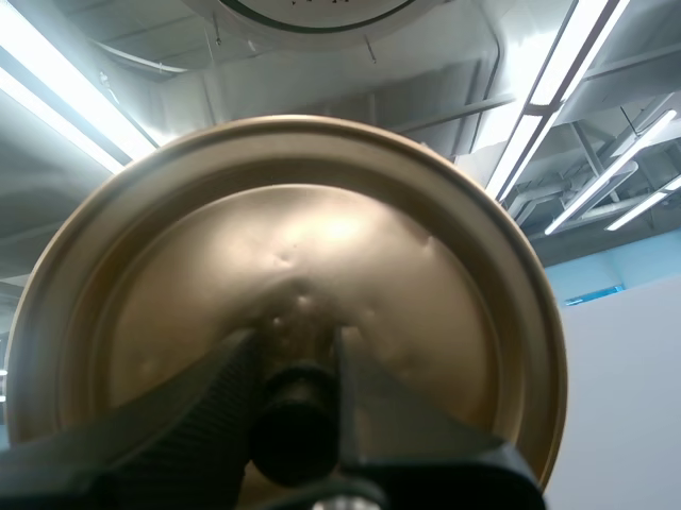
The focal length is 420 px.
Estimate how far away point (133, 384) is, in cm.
14.0
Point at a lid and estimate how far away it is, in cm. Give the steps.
Position in the image: (292, 227)
Edge pixels: (36, 269), (556, 310)
Size in pixels = √((556 − 36)² + (310 − 269)²) = 522 px
Actual size ≈ 17.0 cm
Depth = focal length × actual size / size in pixels = 420 × 17.0 / 522 = 13.7 cm
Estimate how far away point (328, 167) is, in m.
0.141
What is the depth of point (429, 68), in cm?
217.5
